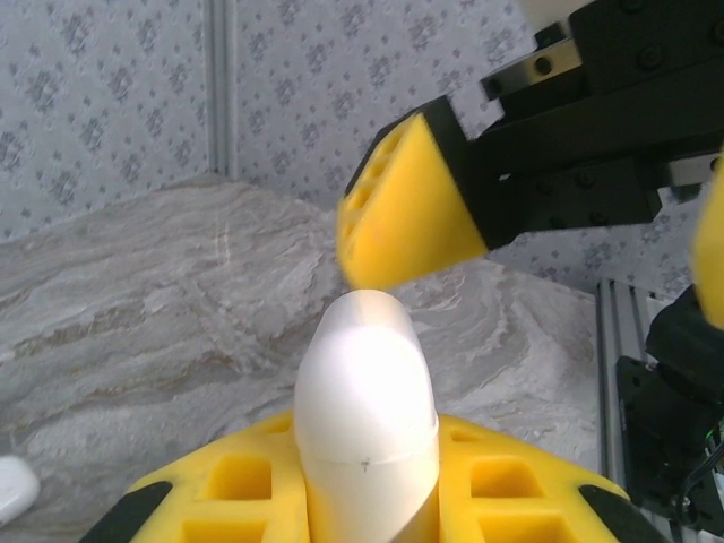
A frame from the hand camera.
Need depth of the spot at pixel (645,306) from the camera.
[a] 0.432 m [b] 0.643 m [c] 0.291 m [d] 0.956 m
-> [b]
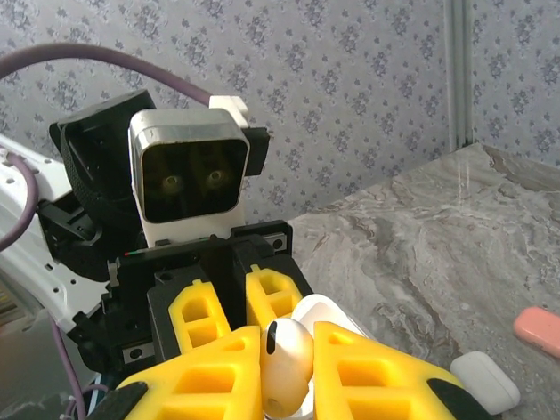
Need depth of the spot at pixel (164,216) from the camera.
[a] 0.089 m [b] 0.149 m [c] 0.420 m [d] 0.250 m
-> [b]
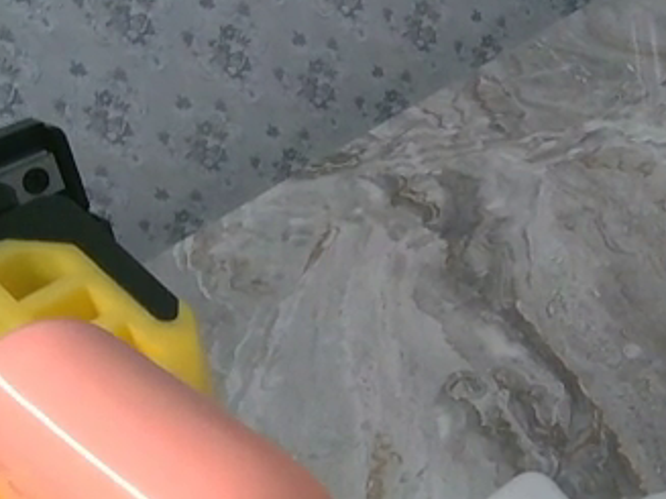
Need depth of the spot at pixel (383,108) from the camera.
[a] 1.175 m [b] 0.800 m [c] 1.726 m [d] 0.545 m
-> [b]
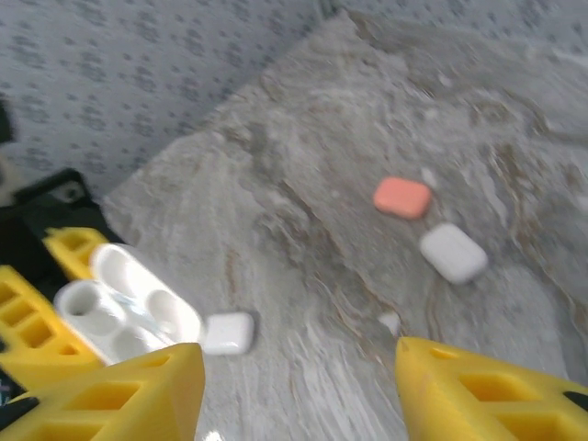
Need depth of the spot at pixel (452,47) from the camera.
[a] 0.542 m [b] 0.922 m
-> [a]
